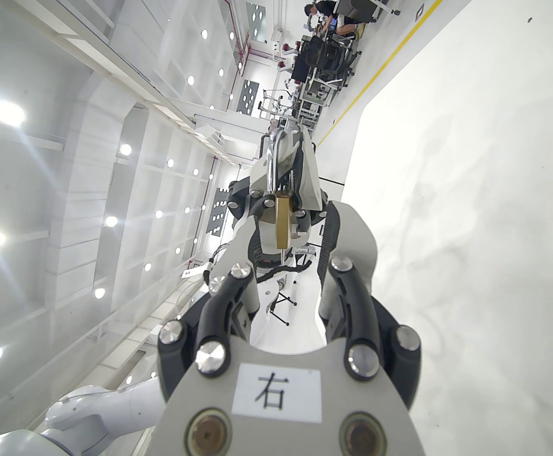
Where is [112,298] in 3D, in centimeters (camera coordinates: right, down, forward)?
(-323.1, 153.3, 372.7)

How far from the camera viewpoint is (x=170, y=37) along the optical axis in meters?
3.275

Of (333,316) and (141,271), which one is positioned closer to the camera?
(333,316)

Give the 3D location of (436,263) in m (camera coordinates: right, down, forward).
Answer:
(0.162, 0.047, 0.212)

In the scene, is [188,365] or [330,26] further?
[330,26]

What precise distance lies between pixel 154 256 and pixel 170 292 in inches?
48.32

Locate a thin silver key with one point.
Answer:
(283, 256)

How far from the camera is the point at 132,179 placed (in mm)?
3580

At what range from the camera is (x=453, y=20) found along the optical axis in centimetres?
24.3

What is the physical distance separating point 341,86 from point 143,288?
20.021 ft

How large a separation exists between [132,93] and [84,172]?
1351 millimetres

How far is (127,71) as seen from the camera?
7.964ft

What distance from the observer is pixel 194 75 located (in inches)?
165.02

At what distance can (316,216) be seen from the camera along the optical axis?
173mm

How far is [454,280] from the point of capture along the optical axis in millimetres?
188

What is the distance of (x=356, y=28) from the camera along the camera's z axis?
3.544 m

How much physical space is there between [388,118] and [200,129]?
15.896 feet

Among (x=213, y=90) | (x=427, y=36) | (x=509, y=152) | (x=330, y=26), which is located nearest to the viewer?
(x=509, y=152)
